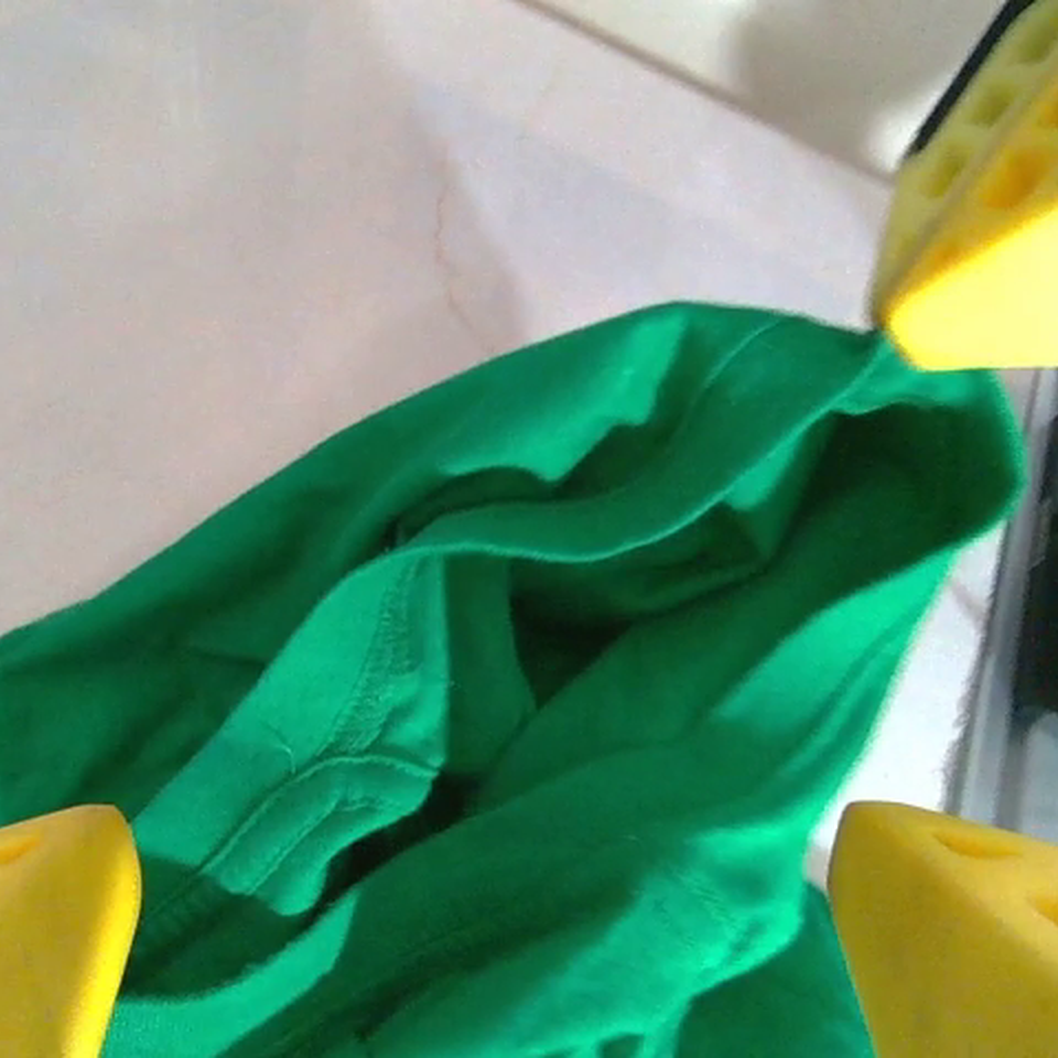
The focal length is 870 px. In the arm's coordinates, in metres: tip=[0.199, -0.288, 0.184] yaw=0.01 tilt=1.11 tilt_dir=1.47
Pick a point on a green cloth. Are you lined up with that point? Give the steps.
Green cloth: at (474, 728)
Spot straight below the gripper: (371, 1013)
Error right in the picture ~ 0.019 m
Error up in the picture ~ 0.058 m
Picture right, in the arm's axes = (cos(yaw), sin(yaw)) = (cos(0.01), sin(0.01)) = (1.000, 0.010)
Picture up, in the arm's axes = (-sin(yaw), cos(yaw)) = (-0.010, 1.000)
Move = error right * picture right + error up * picture up = 0.019 * (1.000, 0.010) + 0.058 * (-0.010, 1.000) = (0.018, 0.058) m
Goal = tip + move = (0.199, -0.288) + (0.018, 0.058) = (0.217, -0.230) m
Length of the move = sqrt(0.018**2 + 0.058**2) = 0.061 m
Lined up (within 0.02 m)? 0.061 >= 0.02, so no
